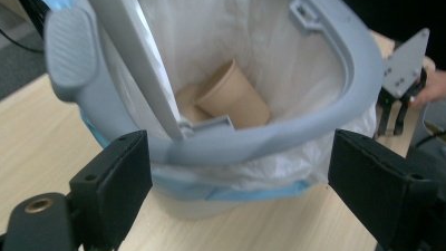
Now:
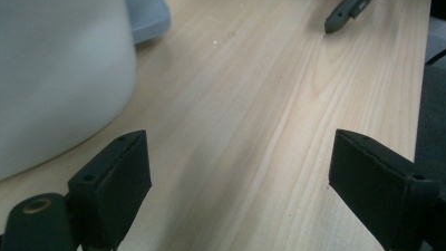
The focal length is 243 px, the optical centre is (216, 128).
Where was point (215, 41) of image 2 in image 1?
hidden
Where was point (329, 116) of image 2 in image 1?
hidden
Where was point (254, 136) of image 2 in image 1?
[317, 199]
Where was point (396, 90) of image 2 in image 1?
hidden
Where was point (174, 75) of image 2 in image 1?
hidden
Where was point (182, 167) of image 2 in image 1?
[289, 209]
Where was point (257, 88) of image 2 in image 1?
hidden
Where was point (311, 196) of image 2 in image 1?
[339, 228]
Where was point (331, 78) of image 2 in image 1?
hidden
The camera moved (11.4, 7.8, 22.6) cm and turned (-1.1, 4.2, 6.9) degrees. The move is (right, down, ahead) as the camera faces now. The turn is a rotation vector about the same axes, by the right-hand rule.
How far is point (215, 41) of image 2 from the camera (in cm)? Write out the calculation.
In image 1: hidden, so can't triangulate
Depth ≈ 19.1 cm
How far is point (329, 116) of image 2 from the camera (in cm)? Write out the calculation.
In image 1: hidden, so can't triangulate
Depth ≈ 16.5 cm
